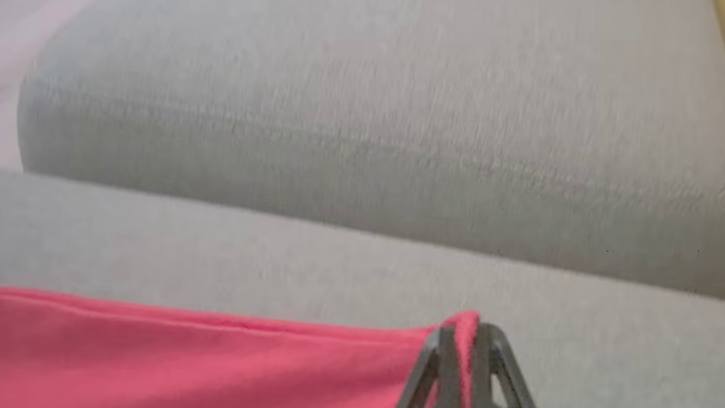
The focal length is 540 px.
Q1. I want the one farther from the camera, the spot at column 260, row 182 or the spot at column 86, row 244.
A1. The spot at column 260, row 182.

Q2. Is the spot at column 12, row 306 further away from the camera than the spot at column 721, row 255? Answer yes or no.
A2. No.

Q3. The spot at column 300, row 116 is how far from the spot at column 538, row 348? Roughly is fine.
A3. About 0.23 m.

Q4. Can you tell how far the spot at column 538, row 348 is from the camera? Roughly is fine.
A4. About 0.19 m.

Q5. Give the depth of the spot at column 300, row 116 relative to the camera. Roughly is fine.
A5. About 0.37 m.

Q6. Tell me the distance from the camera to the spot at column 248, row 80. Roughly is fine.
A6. About 0.39 m.

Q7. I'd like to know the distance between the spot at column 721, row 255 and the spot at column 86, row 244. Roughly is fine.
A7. About 0.35 m.

